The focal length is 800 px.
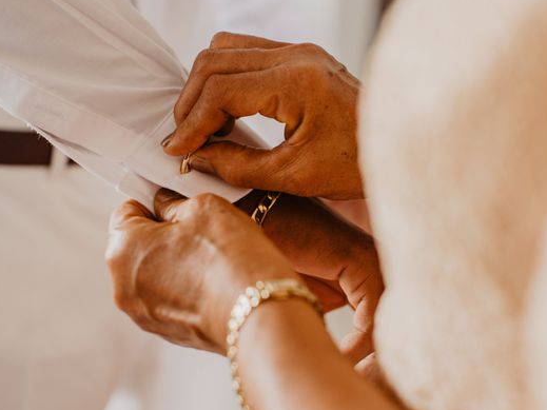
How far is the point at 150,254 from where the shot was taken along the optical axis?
1.98 ft

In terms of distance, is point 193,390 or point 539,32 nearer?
point 539,32

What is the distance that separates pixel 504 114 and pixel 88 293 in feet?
2.41

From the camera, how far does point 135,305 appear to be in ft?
2.01

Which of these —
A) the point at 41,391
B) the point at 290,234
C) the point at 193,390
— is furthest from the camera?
the point at 193,390

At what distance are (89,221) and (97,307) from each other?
109 mm

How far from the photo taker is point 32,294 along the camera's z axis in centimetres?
96

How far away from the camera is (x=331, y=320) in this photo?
2130mm

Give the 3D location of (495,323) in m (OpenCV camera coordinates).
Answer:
(0.11, 0.06, 0.40)

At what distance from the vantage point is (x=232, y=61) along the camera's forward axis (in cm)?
72

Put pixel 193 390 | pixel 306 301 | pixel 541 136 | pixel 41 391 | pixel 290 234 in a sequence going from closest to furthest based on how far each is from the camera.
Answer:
pixel 541 136 < pixel 306 301 < pixel 290 234 < pixel 41 391 < pixel 193 390

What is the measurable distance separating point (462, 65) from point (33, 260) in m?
0.68

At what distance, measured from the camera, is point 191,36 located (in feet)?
3.42

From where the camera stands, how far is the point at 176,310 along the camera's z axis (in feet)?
1.88

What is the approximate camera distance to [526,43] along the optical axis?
0.38m

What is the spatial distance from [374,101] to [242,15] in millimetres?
659

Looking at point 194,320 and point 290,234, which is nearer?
point 194,320

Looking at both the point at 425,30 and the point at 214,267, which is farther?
the point at 214,267

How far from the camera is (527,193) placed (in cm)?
37

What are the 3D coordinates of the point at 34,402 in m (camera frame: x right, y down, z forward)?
(-0.29, 0.24, 0.97)

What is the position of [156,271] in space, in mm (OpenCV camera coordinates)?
(-86, 49, 591)

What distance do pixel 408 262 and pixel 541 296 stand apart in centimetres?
12

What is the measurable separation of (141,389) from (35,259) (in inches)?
12.3
